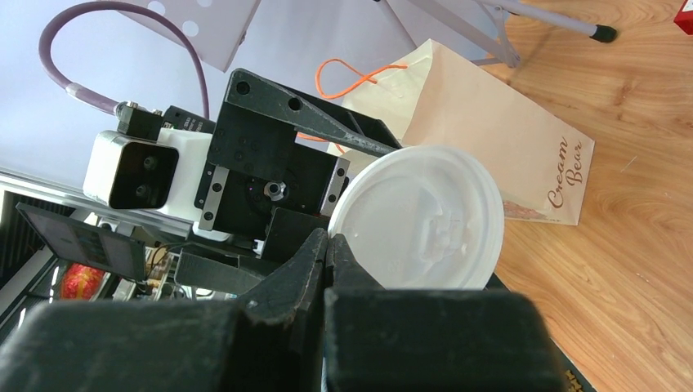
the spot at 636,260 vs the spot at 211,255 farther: the spot at 636,260
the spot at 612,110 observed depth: 43.4 centimetres
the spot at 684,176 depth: 34.8 centimetres
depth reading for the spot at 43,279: 243.3 centimetres
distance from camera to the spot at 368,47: 72.4 centimetres
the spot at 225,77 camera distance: 68.5 centimetres
